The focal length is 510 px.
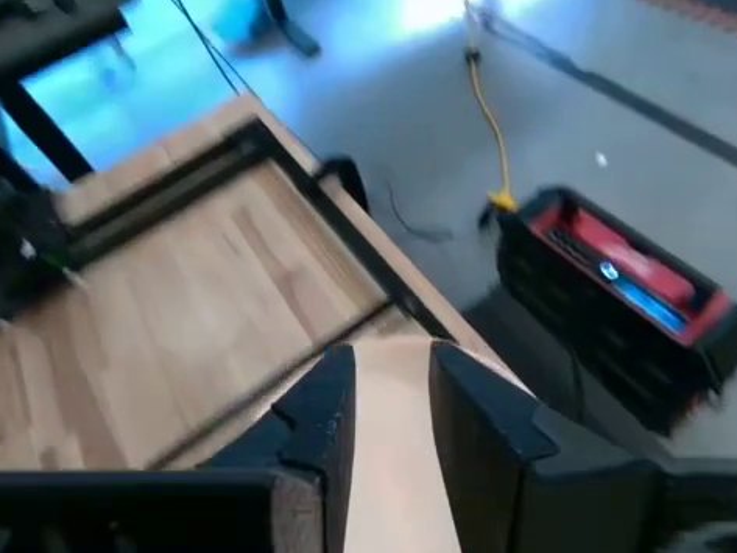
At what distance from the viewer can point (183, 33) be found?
2.774 m

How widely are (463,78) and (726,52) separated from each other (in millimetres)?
942

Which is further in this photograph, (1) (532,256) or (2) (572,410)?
(1) (532,256)

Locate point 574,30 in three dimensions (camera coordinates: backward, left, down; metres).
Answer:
(-2.128, -0.853, -1.024)

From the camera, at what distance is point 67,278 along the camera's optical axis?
65.8 centimetres

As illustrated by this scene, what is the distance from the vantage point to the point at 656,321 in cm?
96.3

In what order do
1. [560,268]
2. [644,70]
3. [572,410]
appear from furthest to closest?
[644,70] → [560,268] → [572,410]

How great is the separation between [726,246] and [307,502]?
173.5cm

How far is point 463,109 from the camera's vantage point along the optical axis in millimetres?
1964

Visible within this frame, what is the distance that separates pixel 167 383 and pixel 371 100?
1.780m

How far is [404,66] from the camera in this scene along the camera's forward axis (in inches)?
86.09

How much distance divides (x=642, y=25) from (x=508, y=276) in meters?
1.466

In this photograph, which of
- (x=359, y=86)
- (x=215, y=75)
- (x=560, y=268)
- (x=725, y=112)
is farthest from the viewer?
(x=215, y=75)

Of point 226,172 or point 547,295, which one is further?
point 547,295

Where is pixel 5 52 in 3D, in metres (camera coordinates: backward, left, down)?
(-0.756, 0.566, -0.350)

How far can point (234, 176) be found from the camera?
0.709 m

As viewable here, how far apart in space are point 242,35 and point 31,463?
2564mm

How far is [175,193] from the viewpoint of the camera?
0.699 m

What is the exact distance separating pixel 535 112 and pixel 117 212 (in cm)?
161.5

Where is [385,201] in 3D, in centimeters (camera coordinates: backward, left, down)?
(-176.3, -5.8, -26.0)

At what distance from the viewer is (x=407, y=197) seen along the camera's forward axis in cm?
175.4

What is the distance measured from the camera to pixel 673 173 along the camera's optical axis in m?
1.627

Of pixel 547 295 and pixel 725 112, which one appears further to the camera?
pixel 725 112
